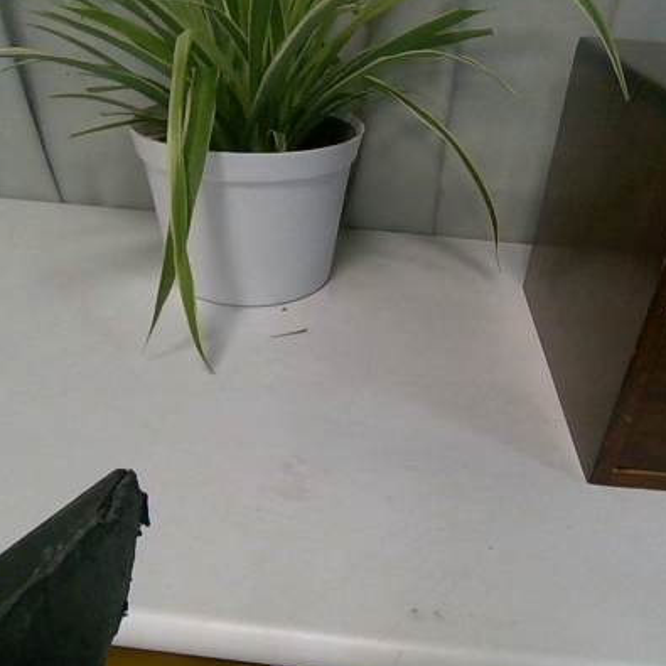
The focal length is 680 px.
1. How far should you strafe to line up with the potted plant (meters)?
left: 0.097 meters
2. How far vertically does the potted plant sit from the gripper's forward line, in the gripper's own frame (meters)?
up: 0.024 meters
